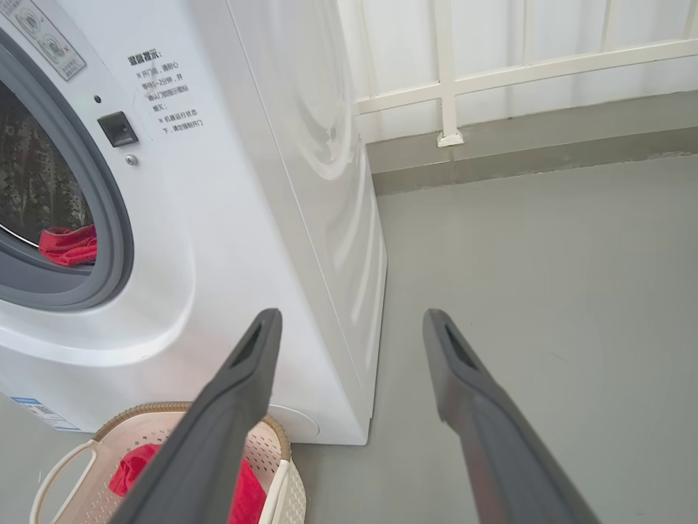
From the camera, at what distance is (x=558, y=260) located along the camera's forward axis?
75.0cm

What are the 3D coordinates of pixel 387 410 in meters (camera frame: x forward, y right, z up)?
(0.559, 0.061, -0.241)

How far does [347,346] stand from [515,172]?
879mm

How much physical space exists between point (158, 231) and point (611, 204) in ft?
3.21

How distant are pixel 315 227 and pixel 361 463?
1.176ft

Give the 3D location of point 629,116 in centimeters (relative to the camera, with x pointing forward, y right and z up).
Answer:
(106.8, 81.9, 42.7)

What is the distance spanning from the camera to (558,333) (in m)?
0.61

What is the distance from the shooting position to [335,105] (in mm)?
505

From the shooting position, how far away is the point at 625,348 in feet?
1.82

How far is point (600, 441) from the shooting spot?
454mm

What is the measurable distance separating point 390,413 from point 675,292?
1.788 feet

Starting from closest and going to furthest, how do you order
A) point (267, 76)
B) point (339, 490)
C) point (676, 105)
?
point (267, 76) < point (339, 490) < point (676, 105)

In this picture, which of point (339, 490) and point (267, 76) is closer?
point (267, 76)

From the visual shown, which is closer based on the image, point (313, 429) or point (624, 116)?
point (313, 429)

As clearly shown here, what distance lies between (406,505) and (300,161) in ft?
1.46

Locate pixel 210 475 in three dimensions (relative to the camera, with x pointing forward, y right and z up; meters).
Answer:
(0.058, -0.024, -0.037)

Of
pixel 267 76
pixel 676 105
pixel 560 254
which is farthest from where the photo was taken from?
pixel 676 105

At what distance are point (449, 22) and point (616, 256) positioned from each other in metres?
0.76

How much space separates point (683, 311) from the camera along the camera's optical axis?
1.913 ft

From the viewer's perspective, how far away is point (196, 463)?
2.34 inches

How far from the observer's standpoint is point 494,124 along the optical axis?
1257 mm

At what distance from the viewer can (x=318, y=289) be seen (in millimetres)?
361

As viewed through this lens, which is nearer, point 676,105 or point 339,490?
point 339,490
